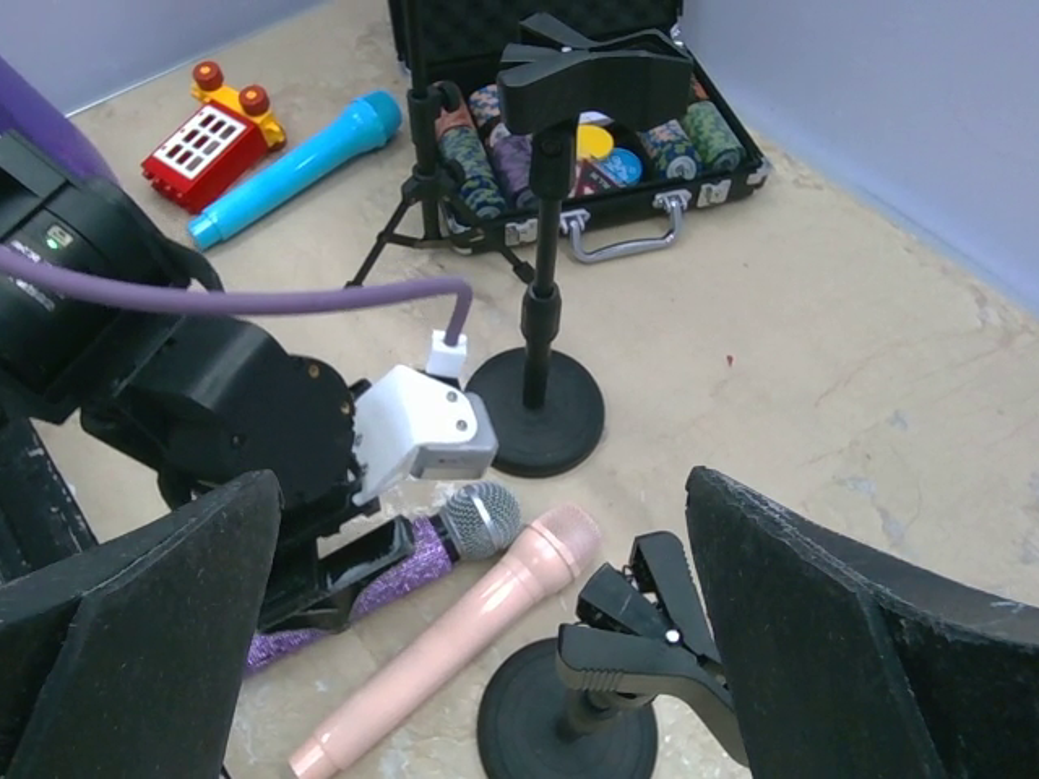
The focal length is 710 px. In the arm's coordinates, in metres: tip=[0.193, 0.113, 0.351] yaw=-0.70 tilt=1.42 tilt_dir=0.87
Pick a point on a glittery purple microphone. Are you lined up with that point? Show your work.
Glittery purple microphone: pixel (471, 528)
Where the gripper would land if lowered vertically: (496, 762)
Error right in the image ≈ -0.014 m
Error up in the image ≈ 0.132 m
Image right, in the arm's axes = (cos(yaw), sin(yaw)) = (cos(-0.70), sin(-0.70)) = (0.765, -0.644)
Image up, in the arm's axes = (-sin(yaw), cos(yaw)) = (0.644, 0.765)
Move = error right × image right + error up × image up = -0.014 × (0.765, -0.644) + 0.132 × (0.644, 0.765) = (0.074, 0.110) m
Target = tip + move = (0.193, 0.113) + (0.074, 0.110) = (0.267, 0.223) m
Distance to move = √(0.074² + 0.110²) = 0.133 m
Lined up (within 0.02 m)? 0.133 ≥ 0.02, so no
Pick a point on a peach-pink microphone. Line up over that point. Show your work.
Peach-pink microphone: pixel (547, 555)
Where the gripper would land if lowered vertically: (496, 762)
Error right in the image ≈ 0.034 m
Error up in the image ≈ 0.113 m
Image right, in the arm's axes = (cos(yaw), sin(yaw)) = (cos(-0.70), sin(-0.70)) = (0.765, -0.644)
Image up, in the arm's axes = (-sin(yaw), cos(yaw)) = (0.644, 0.765)
Move = error right × image right + error up × image up = 0.034 × (0.765, -0.644) + 0.113 × (0.644, 0.765) = (0.099, 0.065) m
Target = tip + move = (0.193, 0.113) + (0.099, 0.065) = (0.292, 0.178) m
Distance to move = √(0.099² + 0.065²) = 0.118 m
Already lined up (within 0.02 m)? 0.118 ≥ 0.02, so no
